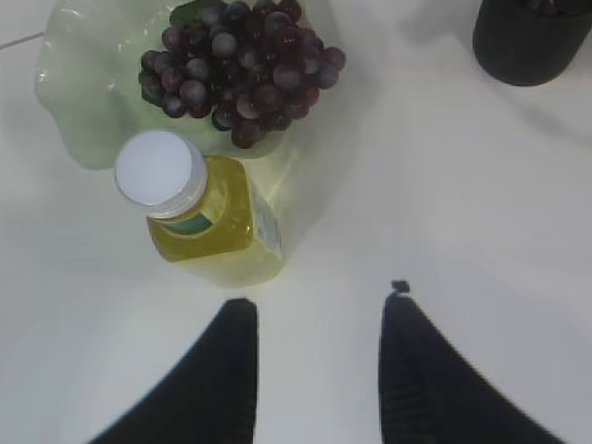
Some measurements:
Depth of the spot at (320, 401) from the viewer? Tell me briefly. 45.6 cm.
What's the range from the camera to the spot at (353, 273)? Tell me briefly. Roughly 47.4 cm from the viewpoint.
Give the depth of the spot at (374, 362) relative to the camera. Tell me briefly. The depth is 45.6 cm.
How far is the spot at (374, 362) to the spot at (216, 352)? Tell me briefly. ~37.5 cm
